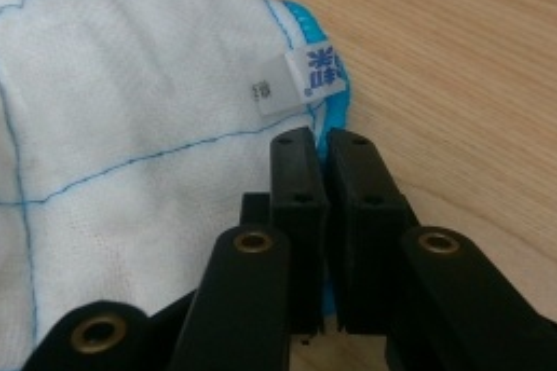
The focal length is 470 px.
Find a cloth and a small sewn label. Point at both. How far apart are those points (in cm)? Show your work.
Cloth: at (44, 132), depth: about 12.0 cm
Small sewn label: at (299, 78), depth: about 10.7 cm
Gap across the image: about 6.6 cm
Depth gap = 12.0 - 10.7 = 1.3 cm
Distance = sqrt(gap across the image^2 + depth gap^2) = sqrt(6.6^2 + 1.3^2) = 6.7 cm
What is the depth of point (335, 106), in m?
0.113
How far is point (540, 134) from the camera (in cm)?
12.8
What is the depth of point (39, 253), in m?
0.093
